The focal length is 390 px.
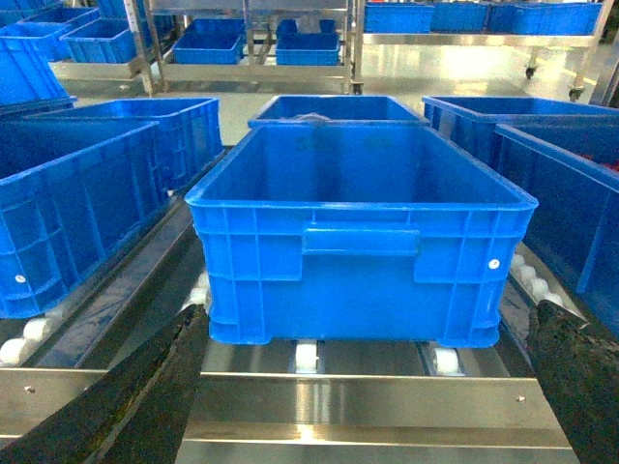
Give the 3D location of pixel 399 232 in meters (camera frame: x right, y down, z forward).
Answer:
(0.070, -0.007, 0.329)

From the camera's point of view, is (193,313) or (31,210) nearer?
(193,313)

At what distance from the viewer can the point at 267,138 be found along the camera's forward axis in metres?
0.718

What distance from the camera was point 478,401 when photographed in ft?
1.173

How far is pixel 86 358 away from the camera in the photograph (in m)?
0.378

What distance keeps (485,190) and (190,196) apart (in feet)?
1.017

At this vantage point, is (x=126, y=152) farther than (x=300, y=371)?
Yes

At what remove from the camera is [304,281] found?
371 millimetres

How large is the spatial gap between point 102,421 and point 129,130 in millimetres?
814

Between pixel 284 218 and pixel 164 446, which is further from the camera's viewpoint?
pixel 284 218

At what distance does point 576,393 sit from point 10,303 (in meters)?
0.526

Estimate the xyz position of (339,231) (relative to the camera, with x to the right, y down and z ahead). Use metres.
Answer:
(0.019, -0.008, 0.330)

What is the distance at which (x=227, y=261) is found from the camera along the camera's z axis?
364 mm

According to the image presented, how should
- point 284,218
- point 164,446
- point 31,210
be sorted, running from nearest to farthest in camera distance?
point 164,446, point 284,218, point 31,210

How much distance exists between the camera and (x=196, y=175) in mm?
944

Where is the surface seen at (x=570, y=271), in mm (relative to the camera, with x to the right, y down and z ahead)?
(344, 41, 522)

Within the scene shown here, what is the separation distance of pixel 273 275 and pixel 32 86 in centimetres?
107.0

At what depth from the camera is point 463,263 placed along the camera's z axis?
35.9 centimetres

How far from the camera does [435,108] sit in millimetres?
986

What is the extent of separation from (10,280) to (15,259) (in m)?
0.026

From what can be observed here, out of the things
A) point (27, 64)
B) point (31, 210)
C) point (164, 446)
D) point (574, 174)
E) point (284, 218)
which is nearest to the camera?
point (164, 446)

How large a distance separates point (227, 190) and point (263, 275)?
13.3 centimetres

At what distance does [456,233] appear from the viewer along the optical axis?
34.1 cm
